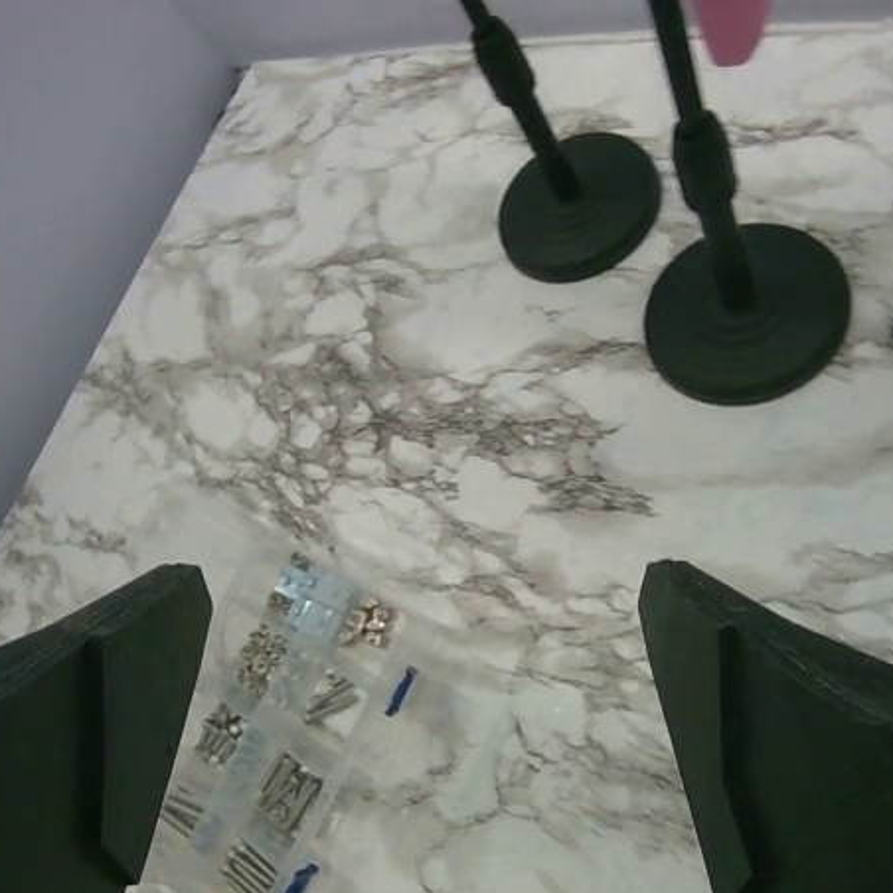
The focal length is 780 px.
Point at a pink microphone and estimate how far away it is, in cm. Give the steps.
Pixel: (728, 44)
Edges: (704, 33), (761, 33)
Apparent span = 761 - 704 = 57 px
Actual span ≈ 1.6 cm
Distance from the camera = focal length × actual span / apparent span = 780 × 1.6 / 57 = 21.9 cm
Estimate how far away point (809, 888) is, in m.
0.080
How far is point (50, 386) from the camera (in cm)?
74.0
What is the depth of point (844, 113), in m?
0.454
